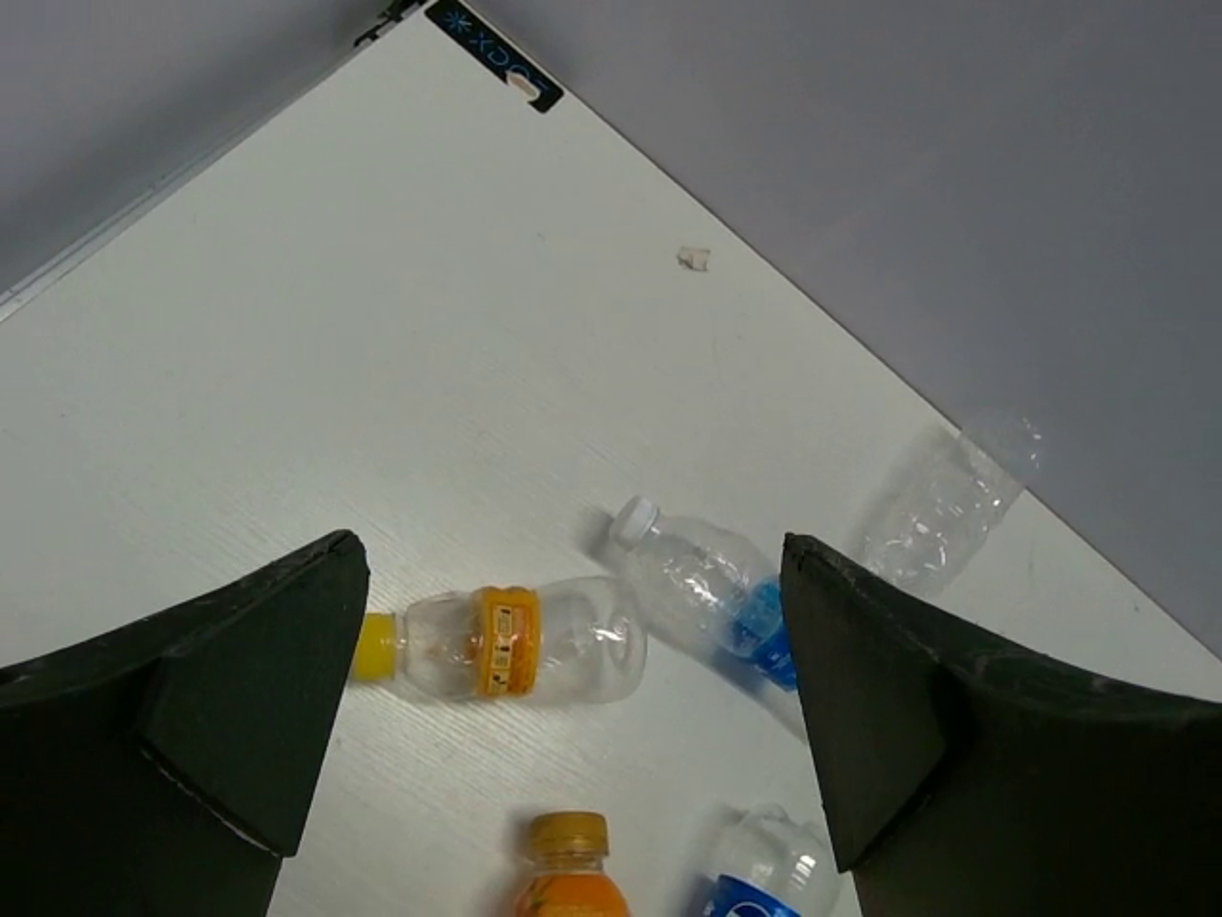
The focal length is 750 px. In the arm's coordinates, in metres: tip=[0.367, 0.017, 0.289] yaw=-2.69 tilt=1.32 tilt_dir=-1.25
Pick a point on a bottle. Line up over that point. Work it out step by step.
Bottle: at (562, 640)
Where the gripper would land: (345, 688)
Error right in the picture: about 0.097 m
Error up in the picture: about 0.024 m
Picture right, in the arm's axes = (cos(yaw), sin(yaw)) = (cos(-2.69), sin(-2.69)) = (-0.900, -0.436)
Picture up, in the arm's axes = (-sin(yaw), cos(yaw)) = (0.436, -0.900)
Move = error right * picture right + error up * picture up = 0.097 * (-0.900, -0.436) + 0.024 * (0.436, -0.900) = (-0.077, -0.064) m
Goal = tip + move = (0.367, 0.017) + (-0.077, -0.064) = (0.290, -0.047) m
Distance to move = sqrt((-0.077)^2 + (-0.064)^2) = 0.100 m
Lined up before the move (within 0.02 m)? 0.100 >= 0.02, so no
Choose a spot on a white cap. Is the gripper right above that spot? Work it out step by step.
White cap: at (638, 514)
Where the gripper would land: (345, 688)
Error right in the picture: about 0.141 m
Error up in the picture: about 0.098 m
Picture right, in the arm's axes = (cos(yaw), sin(yaw)) = (cos(-2.69), sin(-2.69)) = (-0.900, -0.436)
Picture up, in the arm's axes = (-sin(yaw), cos(yaw)) = (0.436, -0.900)
Move = error right * picture right + error up * picture up = 0.141 * (-0.900, -0.436) + 0.098 * (0.436, -0.900) = (-0.084, -0.150) m
Goal = tip + move = (0.367, 0.017) + (-0.084, -0.150) = (0.283, -0.133) m
Distance to move = sqrt((-0.084)^2 + (-0.150)^2) = 0.172 m
Lined up (within 0.02 m)? 0.172 >= 0.02, so no
